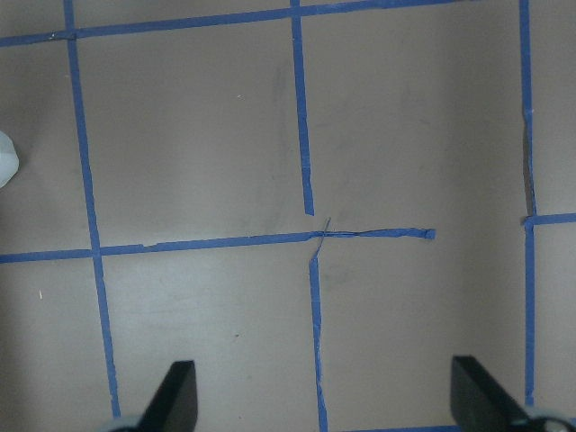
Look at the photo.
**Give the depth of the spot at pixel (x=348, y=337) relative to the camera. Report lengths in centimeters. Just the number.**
48

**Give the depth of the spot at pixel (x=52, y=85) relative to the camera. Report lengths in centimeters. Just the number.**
45

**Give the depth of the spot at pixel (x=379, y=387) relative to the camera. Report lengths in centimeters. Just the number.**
48

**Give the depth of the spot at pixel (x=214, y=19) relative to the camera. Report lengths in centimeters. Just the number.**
44

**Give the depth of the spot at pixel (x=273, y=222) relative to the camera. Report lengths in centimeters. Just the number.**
46

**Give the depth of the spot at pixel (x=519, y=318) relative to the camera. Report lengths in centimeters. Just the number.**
47

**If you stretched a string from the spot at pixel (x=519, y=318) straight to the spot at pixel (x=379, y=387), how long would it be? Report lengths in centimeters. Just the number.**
18

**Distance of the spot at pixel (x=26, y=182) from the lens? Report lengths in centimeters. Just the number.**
47

